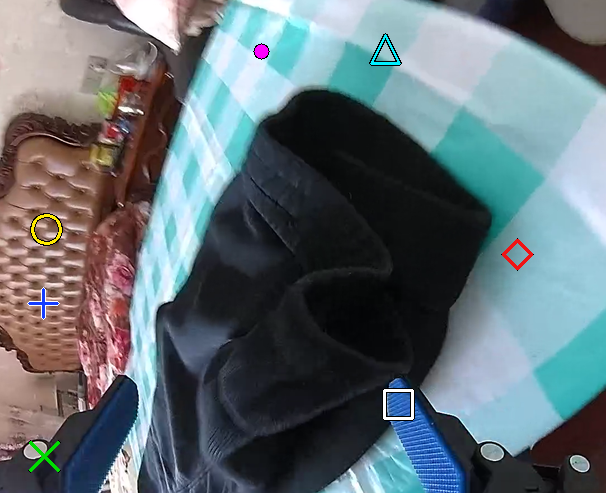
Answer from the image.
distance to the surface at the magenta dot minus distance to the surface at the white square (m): 0.20
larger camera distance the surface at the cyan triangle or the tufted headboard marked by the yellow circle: tufted headboard marked by the yellow circle
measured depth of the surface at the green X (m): 0.05
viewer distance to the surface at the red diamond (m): 0.12
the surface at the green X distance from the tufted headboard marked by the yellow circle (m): 1.86
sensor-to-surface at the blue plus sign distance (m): 1.70
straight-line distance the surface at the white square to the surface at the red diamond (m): 0.08
